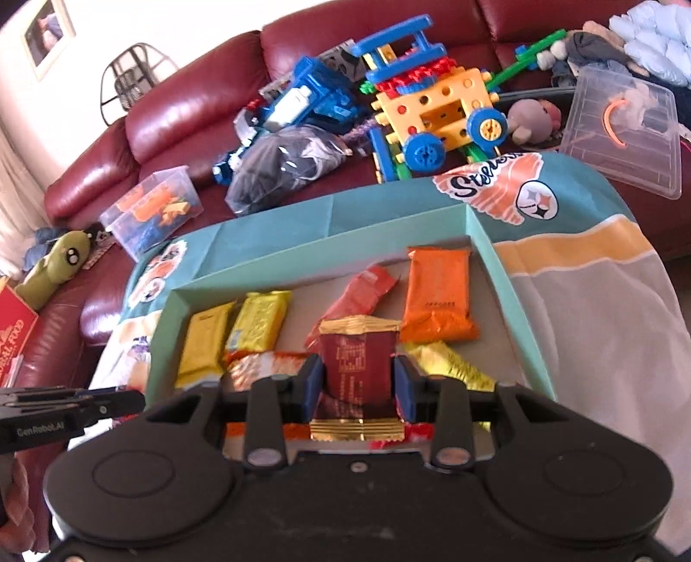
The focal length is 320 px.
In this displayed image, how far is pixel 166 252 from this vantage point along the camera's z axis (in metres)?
0.588

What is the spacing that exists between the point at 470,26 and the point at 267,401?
1083mm

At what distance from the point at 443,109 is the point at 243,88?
2.520 ft

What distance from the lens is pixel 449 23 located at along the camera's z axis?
2.287 feet

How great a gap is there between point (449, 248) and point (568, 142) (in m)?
0.467

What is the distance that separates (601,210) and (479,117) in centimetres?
25.5

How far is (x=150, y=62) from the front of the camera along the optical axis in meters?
0.973

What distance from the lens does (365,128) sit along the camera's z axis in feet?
2.132

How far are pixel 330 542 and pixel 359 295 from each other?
0.948ft

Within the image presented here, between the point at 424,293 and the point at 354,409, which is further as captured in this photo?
the point at 424,293

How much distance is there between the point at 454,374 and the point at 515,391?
0.143 meters

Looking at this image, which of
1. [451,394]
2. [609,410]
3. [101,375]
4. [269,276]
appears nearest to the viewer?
[451,394]

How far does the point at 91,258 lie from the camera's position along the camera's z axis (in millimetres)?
1002

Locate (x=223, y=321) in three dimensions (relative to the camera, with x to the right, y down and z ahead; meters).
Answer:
(-0.157, 0.043, 0.352)

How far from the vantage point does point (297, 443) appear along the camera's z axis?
0.224 meters

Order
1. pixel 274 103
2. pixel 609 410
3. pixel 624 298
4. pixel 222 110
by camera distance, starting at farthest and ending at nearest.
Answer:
pixel 222 110
pixel 274 103
pixel 624 298
pixel 609 410

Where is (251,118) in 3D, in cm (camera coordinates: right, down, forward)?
(-27.9, -43.3, 72.5)

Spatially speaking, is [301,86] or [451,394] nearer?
[451,394]

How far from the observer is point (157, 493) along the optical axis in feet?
0.128

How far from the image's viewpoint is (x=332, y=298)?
350mm

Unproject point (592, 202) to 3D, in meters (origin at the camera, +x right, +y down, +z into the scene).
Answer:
(0.276, -0.097, 0.296)

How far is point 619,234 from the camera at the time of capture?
269mm

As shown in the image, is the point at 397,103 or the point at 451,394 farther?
the point at 397,103
